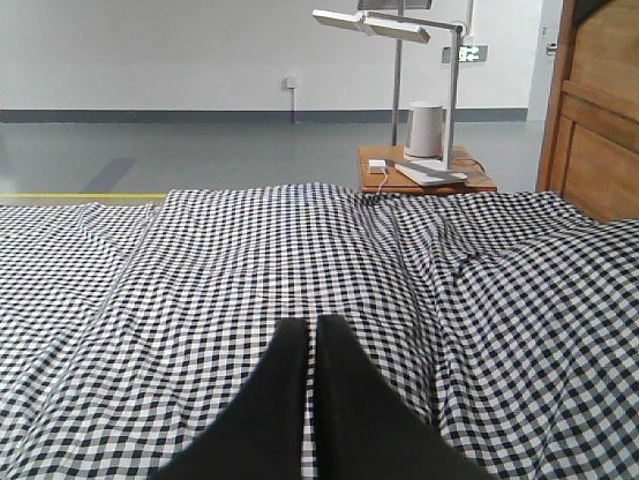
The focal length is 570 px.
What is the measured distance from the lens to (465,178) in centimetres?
173.2

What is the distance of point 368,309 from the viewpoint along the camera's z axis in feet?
2.91

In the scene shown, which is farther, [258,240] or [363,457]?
[258,240]

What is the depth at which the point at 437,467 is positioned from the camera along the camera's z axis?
0.07 m

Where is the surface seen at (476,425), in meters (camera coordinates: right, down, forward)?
(0.201, 0.236, 0.748)

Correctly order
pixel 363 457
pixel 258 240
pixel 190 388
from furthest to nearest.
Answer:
pixel 258 240 > pixel 190 388 > pixel 363 457

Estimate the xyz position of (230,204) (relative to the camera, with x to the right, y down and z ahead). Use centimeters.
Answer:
(-20.9, -8.3, 134.1)

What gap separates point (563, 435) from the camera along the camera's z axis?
0.68m

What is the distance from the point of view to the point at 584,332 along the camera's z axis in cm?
76.2

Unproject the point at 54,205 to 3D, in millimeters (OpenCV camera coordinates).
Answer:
(-726, -94, 1568)

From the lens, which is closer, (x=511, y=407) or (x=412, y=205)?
(x=511, y=407)

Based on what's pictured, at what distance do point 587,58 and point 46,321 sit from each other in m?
1.26

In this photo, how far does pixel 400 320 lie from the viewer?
0.88 meters

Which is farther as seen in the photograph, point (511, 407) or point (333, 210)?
point (333, 210)

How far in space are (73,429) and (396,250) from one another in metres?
0.69

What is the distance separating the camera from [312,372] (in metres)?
0.13

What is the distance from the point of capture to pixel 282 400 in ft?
0.28

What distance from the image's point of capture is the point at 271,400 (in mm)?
84

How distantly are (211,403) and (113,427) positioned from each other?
0.11m

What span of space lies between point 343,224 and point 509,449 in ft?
1.96

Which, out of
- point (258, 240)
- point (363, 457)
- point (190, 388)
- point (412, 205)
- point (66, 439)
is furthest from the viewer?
point (412, 205)

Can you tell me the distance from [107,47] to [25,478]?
455.9 centimetres

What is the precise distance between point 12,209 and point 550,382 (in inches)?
55.48
